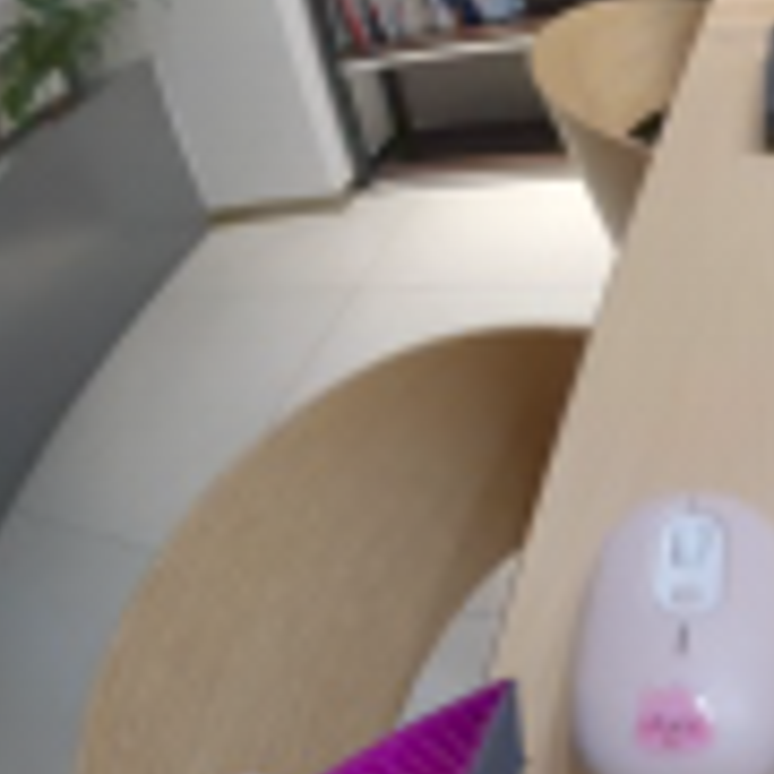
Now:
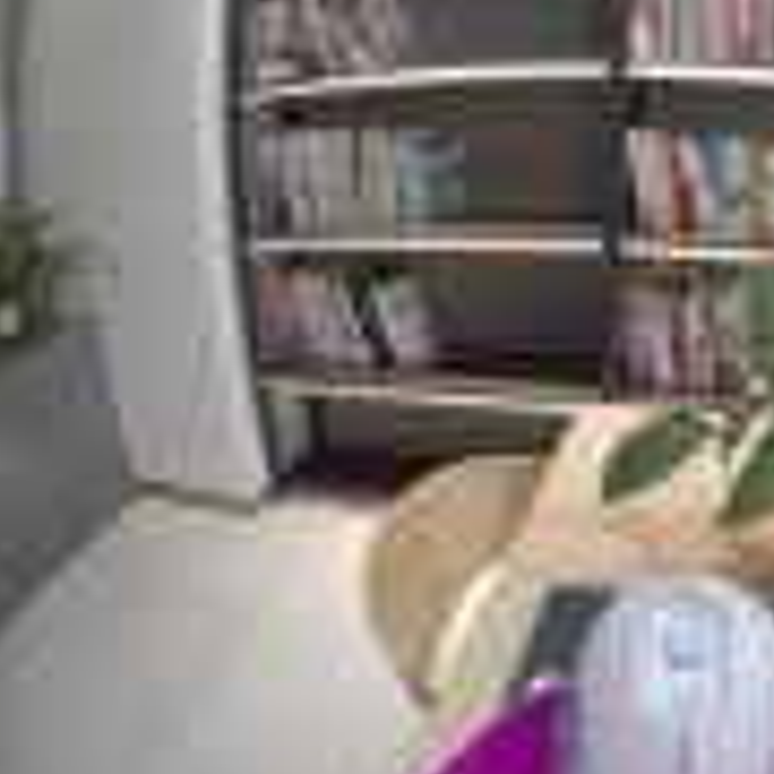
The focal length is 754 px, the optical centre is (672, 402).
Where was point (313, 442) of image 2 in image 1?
[396, 129]
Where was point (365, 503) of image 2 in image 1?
[462, 167]
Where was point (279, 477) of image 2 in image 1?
[364, 166]
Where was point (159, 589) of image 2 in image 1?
[247, 302]
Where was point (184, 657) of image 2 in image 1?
[282, 358]
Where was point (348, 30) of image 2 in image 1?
out of view
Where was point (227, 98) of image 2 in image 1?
out of view
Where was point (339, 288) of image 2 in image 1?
out of view
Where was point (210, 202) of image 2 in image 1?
out of view
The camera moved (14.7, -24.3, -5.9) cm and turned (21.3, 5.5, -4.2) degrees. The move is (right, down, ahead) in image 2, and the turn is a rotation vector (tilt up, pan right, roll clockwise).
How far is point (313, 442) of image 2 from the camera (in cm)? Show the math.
Match in image 1: (396, 129)
Lens distortion: too large to triangulate
Depth by eye ~ 244.4 cm
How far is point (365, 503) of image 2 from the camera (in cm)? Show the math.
Match in image 1: (462, 167)
Lens distortion: too large to triangulate
Depth by eye ~ 218.6 cm
